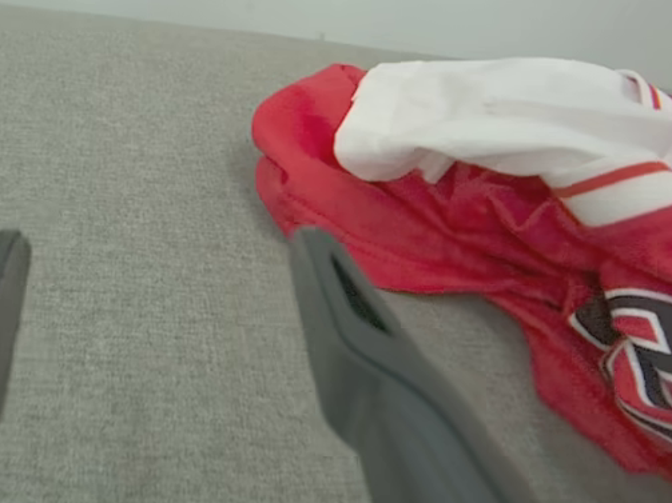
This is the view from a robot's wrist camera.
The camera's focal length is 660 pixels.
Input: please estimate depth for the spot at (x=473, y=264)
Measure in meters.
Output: About 0.249 meters.
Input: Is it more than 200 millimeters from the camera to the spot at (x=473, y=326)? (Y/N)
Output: Y.
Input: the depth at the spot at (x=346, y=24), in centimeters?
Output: About 72.0 centimeters.
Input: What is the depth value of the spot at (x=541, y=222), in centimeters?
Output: About 23.2 centimeters.
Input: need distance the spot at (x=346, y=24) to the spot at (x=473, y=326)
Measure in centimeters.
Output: About 54.1 centimeters.
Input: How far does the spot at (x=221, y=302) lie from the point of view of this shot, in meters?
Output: About 0.219 meters.
